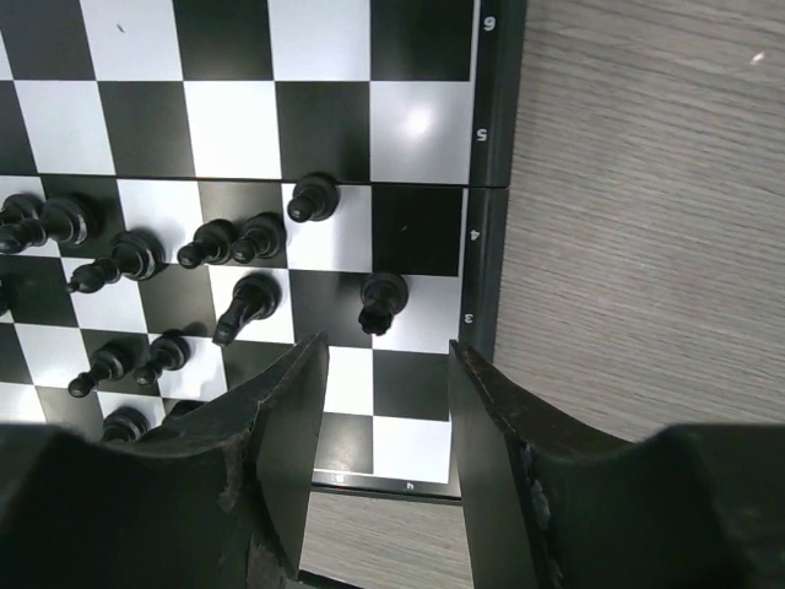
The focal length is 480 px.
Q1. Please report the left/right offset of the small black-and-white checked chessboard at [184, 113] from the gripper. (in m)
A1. 0.069 meters to the left, approximately.

